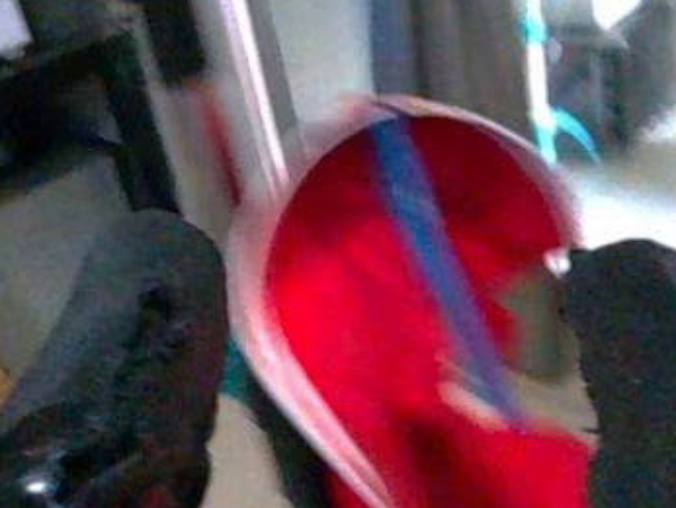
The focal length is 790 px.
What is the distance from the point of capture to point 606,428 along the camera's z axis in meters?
0.090

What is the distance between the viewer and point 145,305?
75 millimetres

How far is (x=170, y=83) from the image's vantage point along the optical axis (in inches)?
10.19

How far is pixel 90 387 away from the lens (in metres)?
0.066

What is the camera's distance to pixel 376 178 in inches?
10.12

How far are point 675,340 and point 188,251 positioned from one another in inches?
1.99

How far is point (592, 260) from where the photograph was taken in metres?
0.098

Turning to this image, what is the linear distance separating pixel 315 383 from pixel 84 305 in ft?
0.526

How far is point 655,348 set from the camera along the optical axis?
0.079 meters

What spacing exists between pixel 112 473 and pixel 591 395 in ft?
0.187

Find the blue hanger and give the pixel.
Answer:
(426,237)

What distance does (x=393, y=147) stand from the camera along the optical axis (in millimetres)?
249

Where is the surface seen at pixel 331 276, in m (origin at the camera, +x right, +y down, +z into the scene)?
(-0.002, 0.007, 0.252)

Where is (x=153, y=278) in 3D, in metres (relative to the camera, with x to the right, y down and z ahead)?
(-0.018, 0.002, 0.078)
